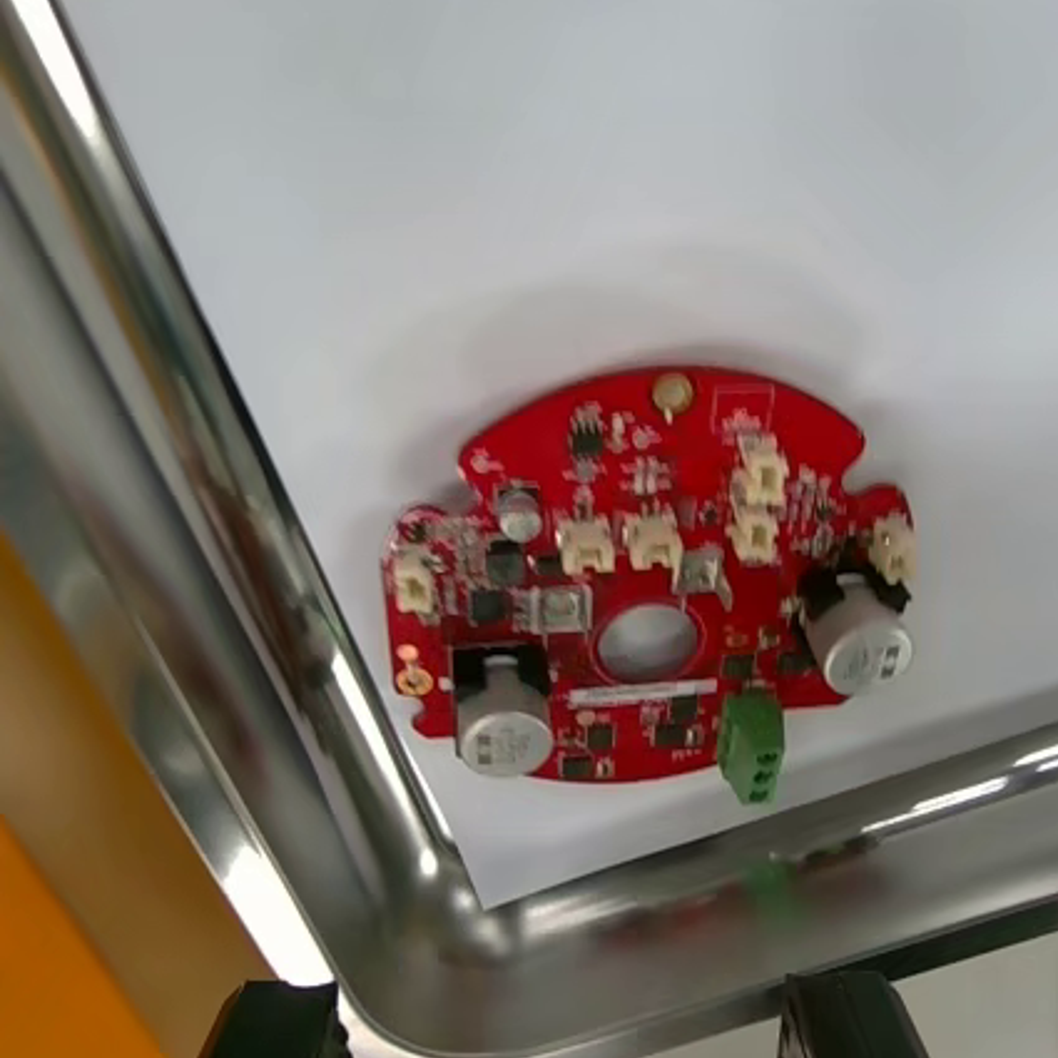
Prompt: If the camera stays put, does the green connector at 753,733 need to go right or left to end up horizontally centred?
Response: left

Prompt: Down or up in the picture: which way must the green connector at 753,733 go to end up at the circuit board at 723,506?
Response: up

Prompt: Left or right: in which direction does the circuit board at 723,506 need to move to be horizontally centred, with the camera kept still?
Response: left

